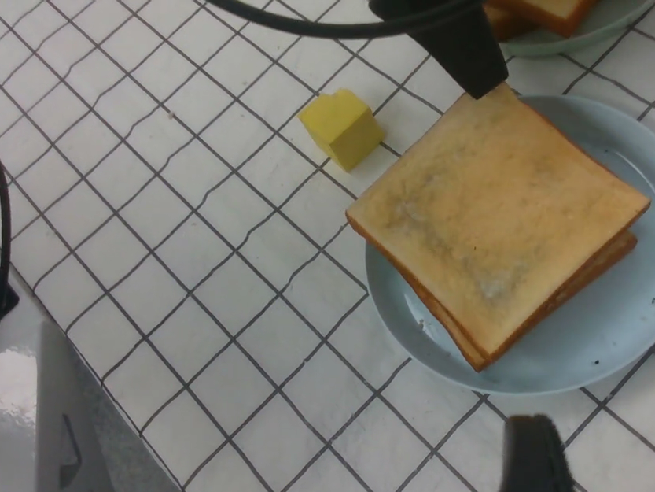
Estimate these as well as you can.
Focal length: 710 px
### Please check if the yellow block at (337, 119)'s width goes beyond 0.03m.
yes

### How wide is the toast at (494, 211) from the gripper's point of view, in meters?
0.118m

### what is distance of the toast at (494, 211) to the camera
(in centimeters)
38.7cm

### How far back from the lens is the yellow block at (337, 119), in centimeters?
46.0cm

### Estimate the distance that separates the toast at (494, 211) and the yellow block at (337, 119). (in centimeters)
13.6cm

